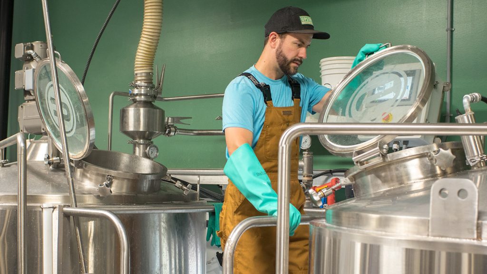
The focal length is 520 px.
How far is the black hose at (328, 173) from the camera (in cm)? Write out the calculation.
Opposite edges: (312, 176), (347, 169)
Real span ≈ 19.0 cm
Apparent span = √((347 - 312)² + (176 - 169)²) = 36 px
Distance = focal length × real span / apparent span = 520 × 19.0 / 36 = 274.4 cm
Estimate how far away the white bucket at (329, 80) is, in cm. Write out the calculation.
Opposite edges: (338, 56), (314, 122)
Real span ≈ 34.4 cm
Apparent span = √((338 - 314)² + (122 - 56)²) = 70 px
Distance = focal length × real span / apparent span = 520 × 34.4 / 70 = 255.5 cm
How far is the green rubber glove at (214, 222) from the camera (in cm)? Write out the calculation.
Opposite edges: (215, 202), (213, 246)
Real span ≈ 19.4 cm
Apparent span = √((215 - 213)² + (246 - 202)²) = 44 px
Distance = focal length × real span / apparent span = 520 × 19.4 / 44 = 229.3 cm
